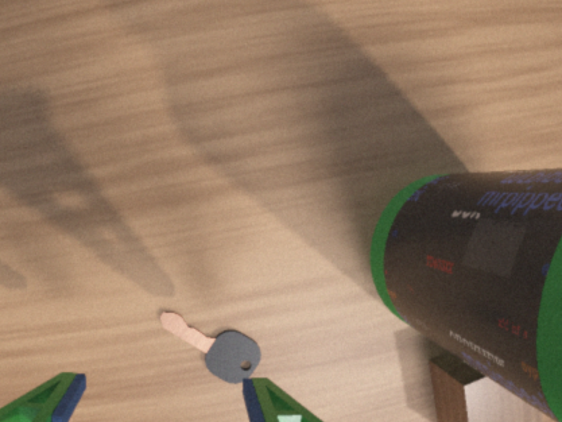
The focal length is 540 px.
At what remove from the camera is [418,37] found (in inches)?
7.69

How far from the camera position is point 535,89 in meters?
0.205

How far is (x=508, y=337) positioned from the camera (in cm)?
10.4

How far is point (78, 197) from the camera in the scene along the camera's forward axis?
178 mm

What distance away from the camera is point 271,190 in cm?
18.9
